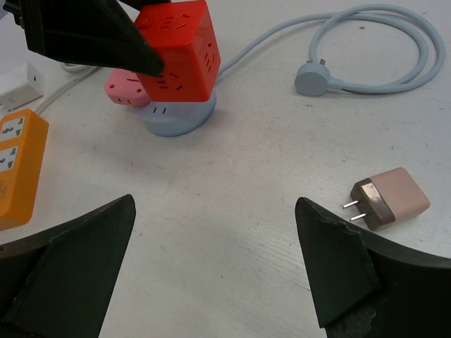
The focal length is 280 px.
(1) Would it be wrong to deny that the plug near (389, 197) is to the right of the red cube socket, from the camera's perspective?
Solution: yes
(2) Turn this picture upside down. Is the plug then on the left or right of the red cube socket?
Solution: left
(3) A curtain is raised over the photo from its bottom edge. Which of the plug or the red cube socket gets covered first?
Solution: the plug
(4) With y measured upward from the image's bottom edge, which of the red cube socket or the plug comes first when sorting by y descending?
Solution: the red cube socket
